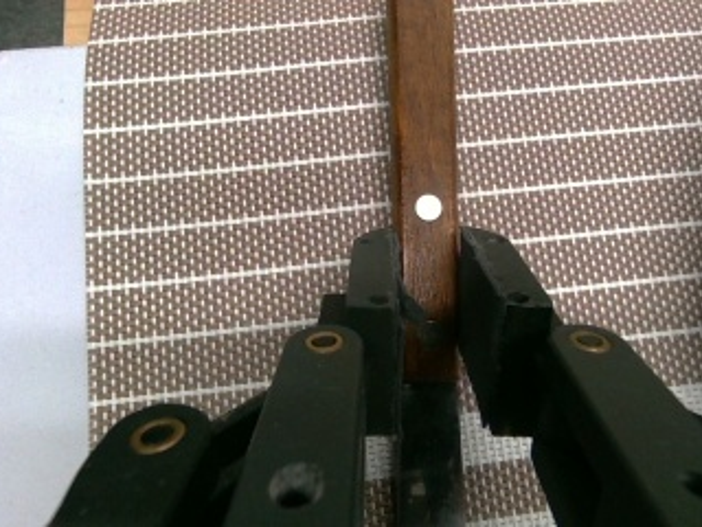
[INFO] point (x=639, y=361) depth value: 0.065 meters.
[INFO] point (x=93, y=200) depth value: 0.120 meters.
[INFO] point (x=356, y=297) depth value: 0.076 meters.
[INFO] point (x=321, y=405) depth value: 0.059 meters.
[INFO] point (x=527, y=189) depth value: 0.118 meters.
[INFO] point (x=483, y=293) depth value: 0.081 meters.
